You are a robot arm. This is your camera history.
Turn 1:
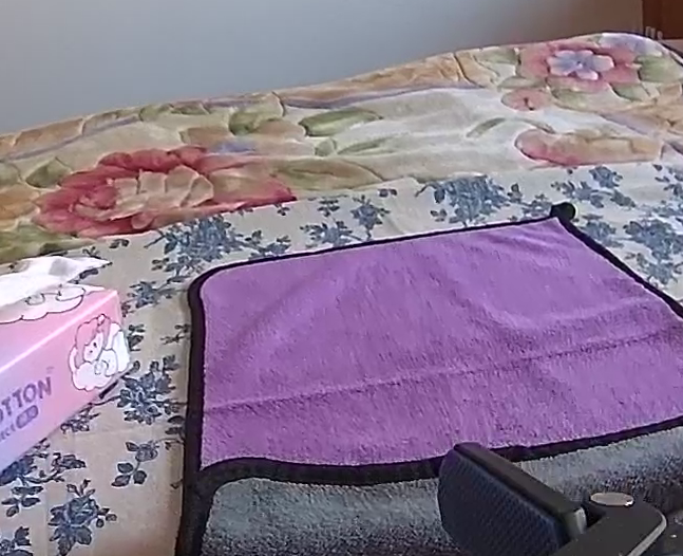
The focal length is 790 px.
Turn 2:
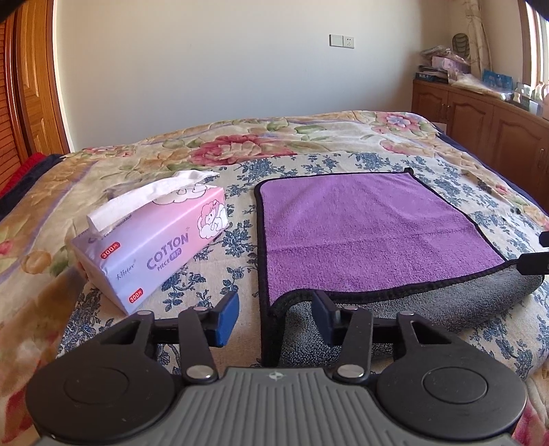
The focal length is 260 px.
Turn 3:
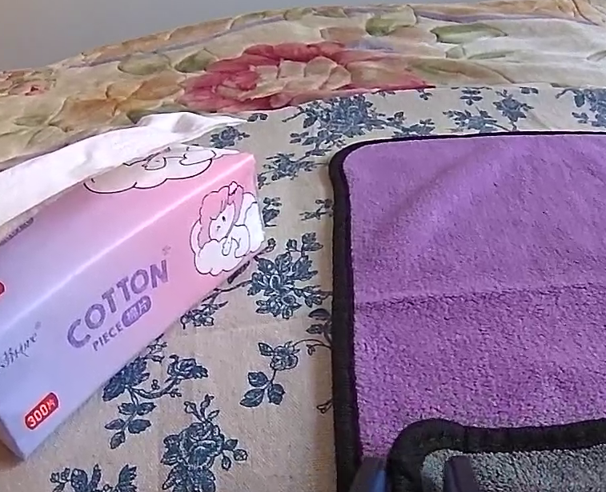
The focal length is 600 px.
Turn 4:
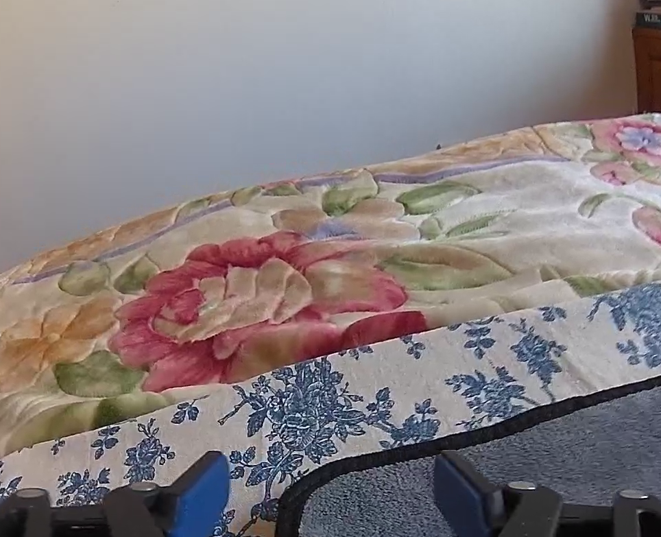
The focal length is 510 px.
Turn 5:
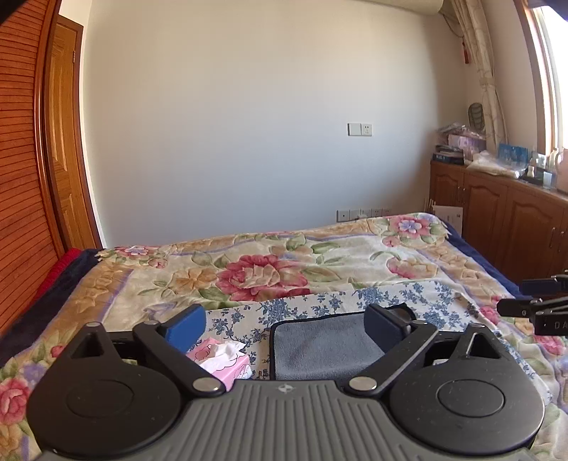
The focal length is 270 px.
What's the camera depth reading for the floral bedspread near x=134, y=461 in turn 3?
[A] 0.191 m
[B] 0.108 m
A
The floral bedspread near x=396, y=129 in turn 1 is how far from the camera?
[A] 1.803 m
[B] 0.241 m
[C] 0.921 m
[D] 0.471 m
C
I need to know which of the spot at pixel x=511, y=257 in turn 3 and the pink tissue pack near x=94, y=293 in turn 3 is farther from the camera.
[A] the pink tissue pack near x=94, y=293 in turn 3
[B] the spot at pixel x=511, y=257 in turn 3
B
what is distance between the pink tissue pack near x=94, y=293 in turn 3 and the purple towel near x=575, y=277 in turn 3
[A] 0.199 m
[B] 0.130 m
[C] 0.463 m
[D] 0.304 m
A
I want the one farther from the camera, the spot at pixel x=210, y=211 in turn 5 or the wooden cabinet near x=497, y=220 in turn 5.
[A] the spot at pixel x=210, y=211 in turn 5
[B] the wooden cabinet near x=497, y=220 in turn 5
A
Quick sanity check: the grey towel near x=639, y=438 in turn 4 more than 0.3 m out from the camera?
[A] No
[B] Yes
A
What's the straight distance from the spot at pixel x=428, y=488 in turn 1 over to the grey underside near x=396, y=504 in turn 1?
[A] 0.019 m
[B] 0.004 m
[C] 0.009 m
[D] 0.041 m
A
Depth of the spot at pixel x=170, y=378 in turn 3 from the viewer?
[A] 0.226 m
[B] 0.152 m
A
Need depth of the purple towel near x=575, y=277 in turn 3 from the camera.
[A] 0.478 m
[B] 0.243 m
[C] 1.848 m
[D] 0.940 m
B
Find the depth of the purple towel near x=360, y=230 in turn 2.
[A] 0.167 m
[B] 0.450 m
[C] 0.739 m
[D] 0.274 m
D
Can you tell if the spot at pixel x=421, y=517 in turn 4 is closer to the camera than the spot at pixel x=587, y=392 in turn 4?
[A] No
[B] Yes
B
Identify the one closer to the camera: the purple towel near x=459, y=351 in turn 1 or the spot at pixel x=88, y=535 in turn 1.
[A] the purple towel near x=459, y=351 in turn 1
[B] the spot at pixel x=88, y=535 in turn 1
B
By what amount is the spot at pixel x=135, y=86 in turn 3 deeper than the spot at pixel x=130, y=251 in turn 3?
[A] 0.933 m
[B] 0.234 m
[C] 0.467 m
C
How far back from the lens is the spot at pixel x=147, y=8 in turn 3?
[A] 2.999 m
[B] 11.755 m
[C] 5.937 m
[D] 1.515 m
D
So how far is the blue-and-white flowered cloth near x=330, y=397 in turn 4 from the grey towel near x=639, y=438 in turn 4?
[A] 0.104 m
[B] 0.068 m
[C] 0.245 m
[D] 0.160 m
D
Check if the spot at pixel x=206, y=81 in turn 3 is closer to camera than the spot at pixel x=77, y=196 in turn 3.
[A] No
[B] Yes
A
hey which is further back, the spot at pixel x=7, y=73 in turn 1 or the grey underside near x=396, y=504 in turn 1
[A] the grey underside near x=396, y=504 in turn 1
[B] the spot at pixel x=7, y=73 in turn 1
B
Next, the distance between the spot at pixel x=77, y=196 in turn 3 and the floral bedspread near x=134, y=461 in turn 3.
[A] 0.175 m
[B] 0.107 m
B
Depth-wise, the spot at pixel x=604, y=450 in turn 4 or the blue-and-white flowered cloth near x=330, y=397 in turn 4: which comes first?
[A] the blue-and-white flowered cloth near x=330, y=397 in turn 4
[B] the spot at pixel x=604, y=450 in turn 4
B
